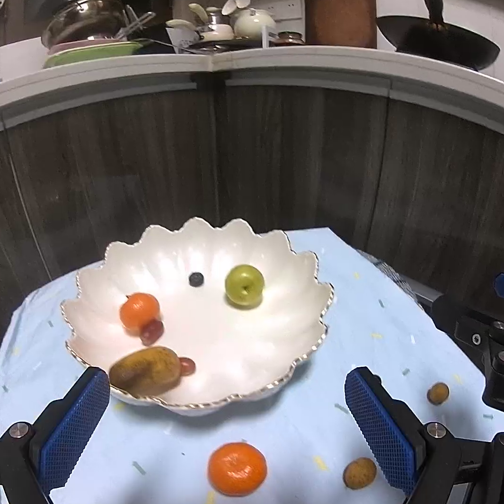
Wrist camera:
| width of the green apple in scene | 46 millimetres |
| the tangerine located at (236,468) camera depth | 182 millimetres |
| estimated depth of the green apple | 331 millimetres |
